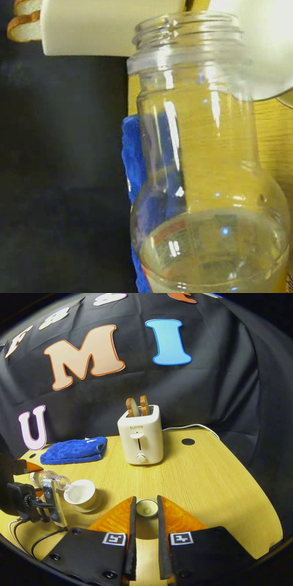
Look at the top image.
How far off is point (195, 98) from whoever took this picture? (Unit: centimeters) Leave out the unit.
7.6
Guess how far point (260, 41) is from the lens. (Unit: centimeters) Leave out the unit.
12.0
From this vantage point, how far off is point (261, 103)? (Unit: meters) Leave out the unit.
0.174
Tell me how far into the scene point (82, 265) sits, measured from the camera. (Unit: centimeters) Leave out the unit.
43.2
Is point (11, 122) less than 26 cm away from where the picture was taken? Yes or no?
no
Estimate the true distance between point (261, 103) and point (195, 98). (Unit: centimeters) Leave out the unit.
11.8
